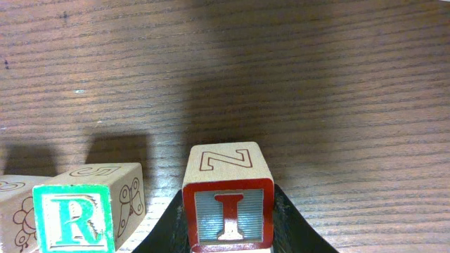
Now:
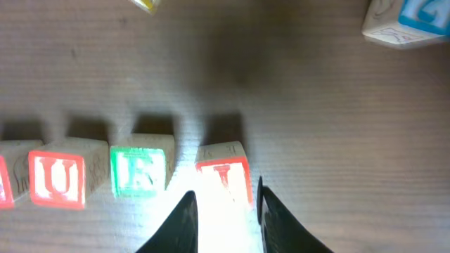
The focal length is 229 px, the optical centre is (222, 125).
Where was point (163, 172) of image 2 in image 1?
[111, 220]
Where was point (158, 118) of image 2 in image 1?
[119, 140]
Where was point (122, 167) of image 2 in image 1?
[51, 216]
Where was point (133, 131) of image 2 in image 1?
[89, 161]
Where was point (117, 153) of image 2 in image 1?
[43, 195]
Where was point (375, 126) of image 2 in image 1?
[437, 125]
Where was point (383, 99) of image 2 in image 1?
[444, 83]
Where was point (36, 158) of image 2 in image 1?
out of view
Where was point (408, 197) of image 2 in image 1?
out of view
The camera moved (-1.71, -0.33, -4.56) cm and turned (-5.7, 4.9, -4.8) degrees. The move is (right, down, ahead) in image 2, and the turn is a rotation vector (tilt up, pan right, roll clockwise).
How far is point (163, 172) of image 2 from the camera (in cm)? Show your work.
Same point in image 1: (111, 220)
Lens distortion: small
Without the rotation = (111, 220) rotated by (5.7, -4.9, 4.8) degrees = (83, 188)
Disparity in x = 83 - 163 = -80 px
Pixels from centre = 83 - 222 = -139 px
Depth = (focal length * move right - pixels from centre * move ahead) / disparity = (229 * (-1.71) - (-139) * (-4.56)) / (-80) = (-391.59 - 633.84) / (-80) = -1025.43 / (-80) = 12.8 cm
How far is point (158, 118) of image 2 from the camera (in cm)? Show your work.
Same point in image 1: (119, 140)
Lens distortion: small
Without the rotation = (119, 140) rotated by (5.7, -4.9, 4.8) degrees = (94, 107)
Disparity in x = 94 - 158 = -64 px
Pixels from centre = 94 - 222 = -128 px
Depth = (focal length * move right - pixels from centre * move ahead) / disparity = (229 * (-1.71) - (-128) * (-4.56)) / (-64) = (-391.59 - 583.68) / (-64) = -975.27 / (-64) = 15.2 cm
